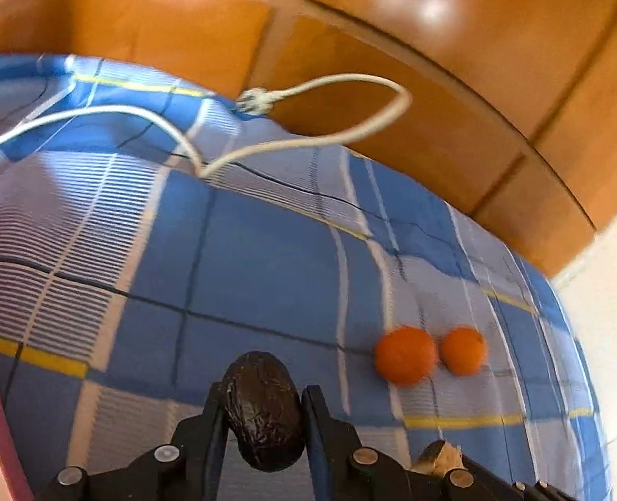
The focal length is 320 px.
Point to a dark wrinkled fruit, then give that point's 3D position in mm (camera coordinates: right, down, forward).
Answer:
[265,413], at (-12, 49, 88)

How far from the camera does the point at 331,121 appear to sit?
36.7cm

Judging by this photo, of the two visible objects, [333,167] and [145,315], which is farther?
[333,167]

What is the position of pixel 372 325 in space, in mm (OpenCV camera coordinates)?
(43, 49, 208)

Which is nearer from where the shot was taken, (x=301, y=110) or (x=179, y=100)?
(x=179, y=100)

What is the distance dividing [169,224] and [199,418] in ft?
0.434

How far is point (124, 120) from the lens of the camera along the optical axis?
0.815 feet

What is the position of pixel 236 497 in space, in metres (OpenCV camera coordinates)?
(-0.028, 0.103, 0.104)

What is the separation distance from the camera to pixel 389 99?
351mm

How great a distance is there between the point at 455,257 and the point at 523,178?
0.801 feet

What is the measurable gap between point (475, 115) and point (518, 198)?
18.4cm

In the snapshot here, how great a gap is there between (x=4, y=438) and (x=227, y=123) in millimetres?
316

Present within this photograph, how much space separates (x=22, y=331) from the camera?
0.102 m

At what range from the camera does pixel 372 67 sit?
1.056ft

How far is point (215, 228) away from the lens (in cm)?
19.6

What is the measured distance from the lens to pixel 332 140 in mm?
197

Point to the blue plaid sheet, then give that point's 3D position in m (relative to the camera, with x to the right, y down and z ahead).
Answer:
(257, 257), at (-0.032, 0.004, 0.198)

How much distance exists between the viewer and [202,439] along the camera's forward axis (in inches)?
2.93

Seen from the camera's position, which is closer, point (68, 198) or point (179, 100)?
point (68, 198)
